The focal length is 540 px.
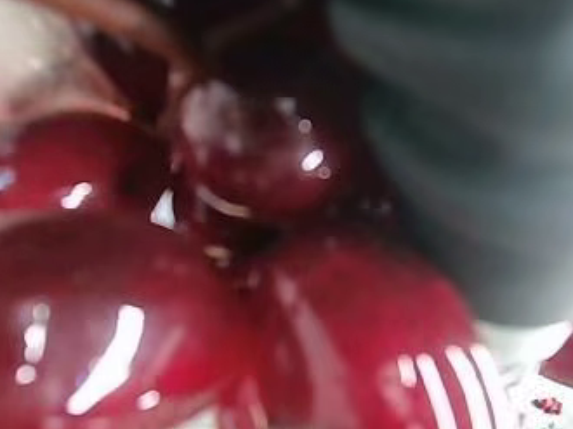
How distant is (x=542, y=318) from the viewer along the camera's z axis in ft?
0.217

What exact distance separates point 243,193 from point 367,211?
0.052 feet

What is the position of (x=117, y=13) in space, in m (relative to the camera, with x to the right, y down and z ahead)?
(-0.020, -0.023, 0.068)

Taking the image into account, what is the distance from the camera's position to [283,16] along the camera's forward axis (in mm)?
67

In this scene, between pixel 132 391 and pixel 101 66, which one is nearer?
pixel 132 391

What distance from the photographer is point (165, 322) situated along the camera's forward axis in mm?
59

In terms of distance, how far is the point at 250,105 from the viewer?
0.068 m

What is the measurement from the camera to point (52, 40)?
3.04 inches

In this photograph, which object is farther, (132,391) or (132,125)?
(132,125)

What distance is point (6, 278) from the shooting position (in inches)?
2.15

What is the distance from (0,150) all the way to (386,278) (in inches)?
2.05

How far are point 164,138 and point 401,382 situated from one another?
48 millimetres

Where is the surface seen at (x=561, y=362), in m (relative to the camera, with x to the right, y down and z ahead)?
(0.054, 0.029, 0.106)

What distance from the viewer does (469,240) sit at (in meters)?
0.063

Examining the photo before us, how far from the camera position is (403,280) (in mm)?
64

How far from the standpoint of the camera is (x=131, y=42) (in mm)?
71

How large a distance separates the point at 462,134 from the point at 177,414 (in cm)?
4.3

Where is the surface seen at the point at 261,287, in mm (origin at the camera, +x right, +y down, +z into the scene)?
(-3, 9, 68)
